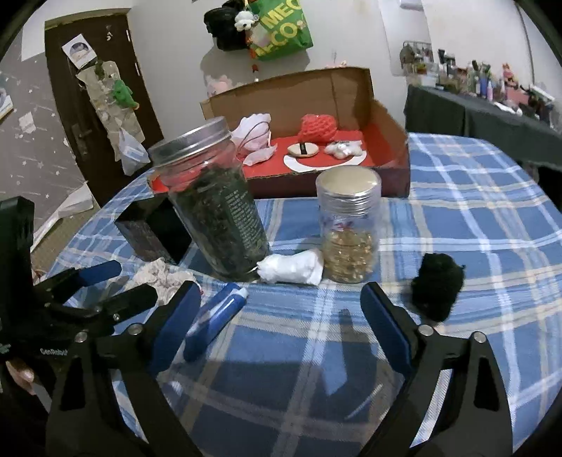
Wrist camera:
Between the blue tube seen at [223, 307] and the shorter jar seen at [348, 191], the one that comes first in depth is the shorter jar.
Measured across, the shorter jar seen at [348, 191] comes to 3.6 cm.
